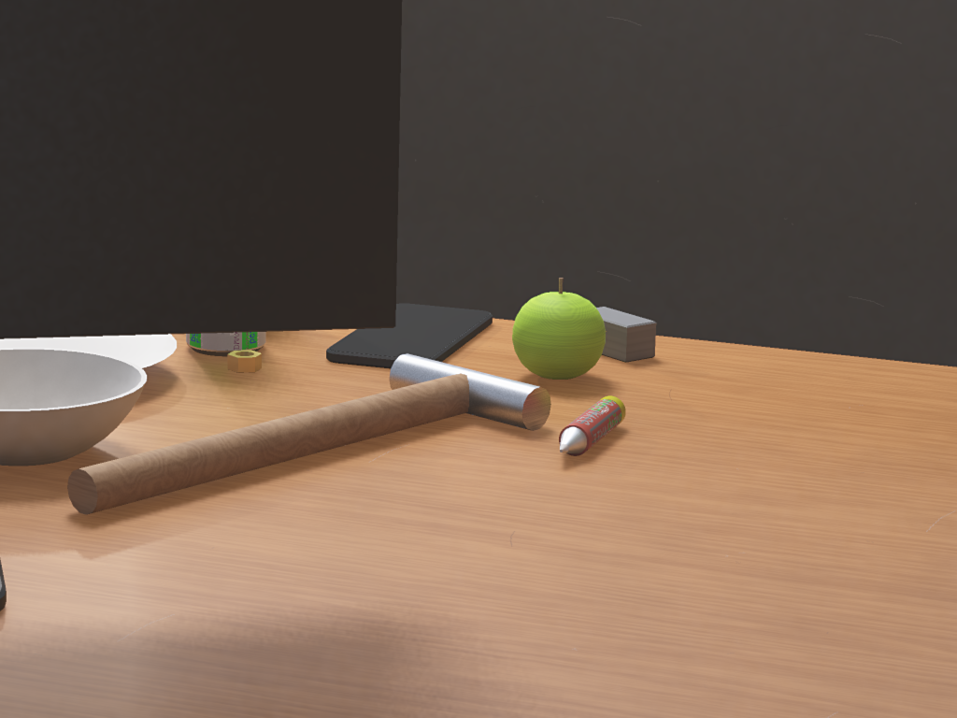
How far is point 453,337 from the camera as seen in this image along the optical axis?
70.62 inches

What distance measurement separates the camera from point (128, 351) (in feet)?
5.662

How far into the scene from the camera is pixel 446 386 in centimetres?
160.8

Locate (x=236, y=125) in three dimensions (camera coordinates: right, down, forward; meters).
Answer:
(-0.118, -0.114, 1.302)

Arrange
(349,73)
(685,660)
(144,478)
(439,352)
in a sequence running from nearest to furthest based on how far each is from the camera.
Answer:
(685,660), (349,73), (144,478), (439,352)

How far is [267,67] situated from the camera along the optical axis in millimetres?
1299

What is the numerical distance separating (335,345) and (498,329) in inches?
5.60

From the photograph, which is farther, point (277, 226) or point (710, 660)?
point (277, 226)

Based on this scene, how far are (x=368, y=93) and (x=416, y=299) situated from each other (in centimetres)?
90.9

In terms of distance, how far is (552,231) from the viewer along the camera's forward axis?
216.6 centimetres

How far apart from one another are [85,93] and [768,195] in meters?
0.919

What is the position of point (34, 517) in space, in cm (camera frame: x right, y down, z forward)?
(-23.6, 8.4, 141.2)

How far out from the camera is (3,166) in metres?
1.281

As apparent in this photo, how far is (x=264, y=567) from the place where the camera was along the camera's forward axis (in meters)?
1.342

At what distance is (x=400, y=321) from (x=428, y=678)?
65.9cm

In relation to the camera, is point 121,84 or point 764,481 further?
point 764,481

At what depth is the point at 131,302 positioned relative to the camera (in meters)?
1.312
